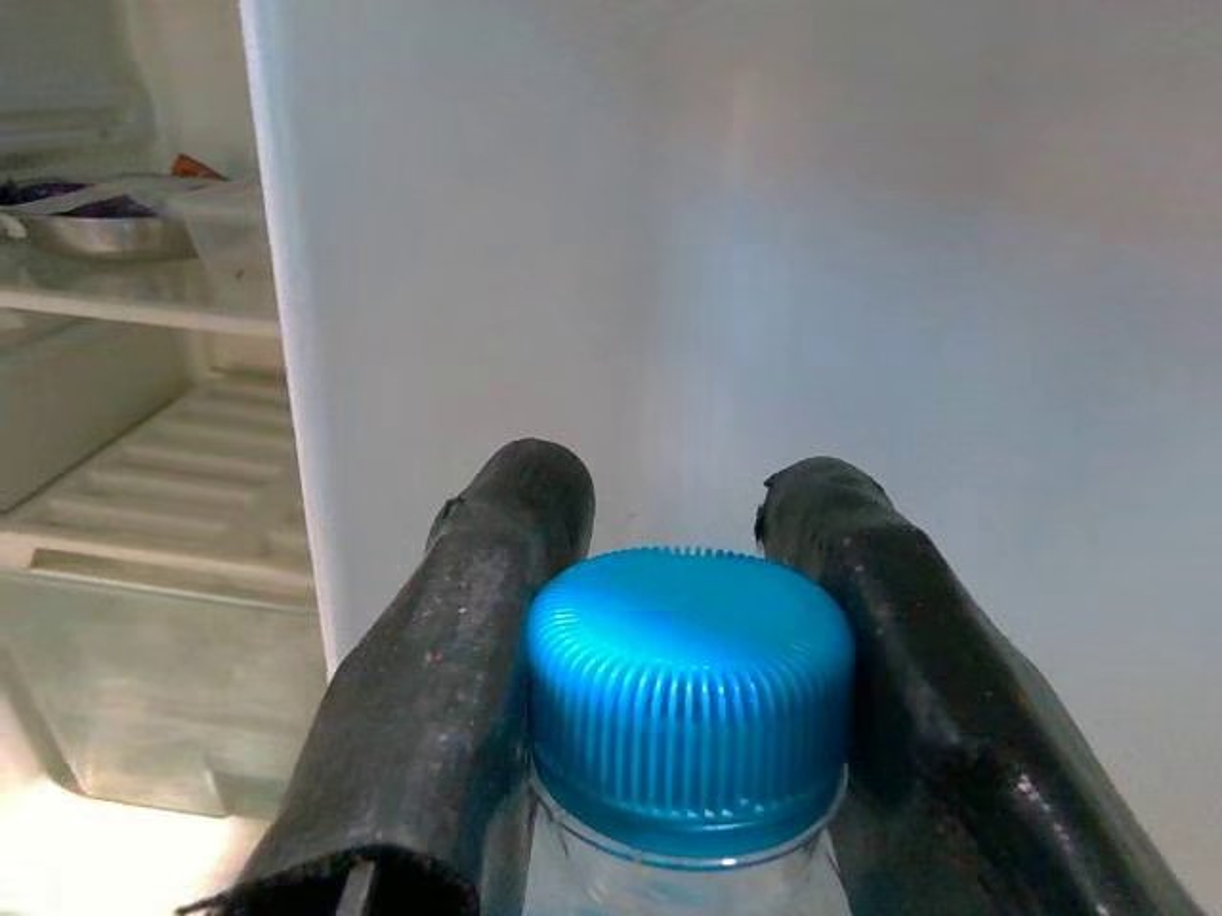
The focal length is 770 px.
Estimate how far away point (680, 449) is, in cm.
14.9
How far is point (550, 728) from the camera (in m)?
0.061
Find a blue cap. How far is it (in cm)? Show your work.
Position in the image: (694, 668)
Edges: (531, 702), (848, 702)
Apparent span = 848 − 531 = 317 px
True span ≈ 2.6 cm
Depth = focal length × true span / apparent span = 770 × 2.6 / 317 = 6.3 cm
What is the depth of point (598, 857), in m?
0.061
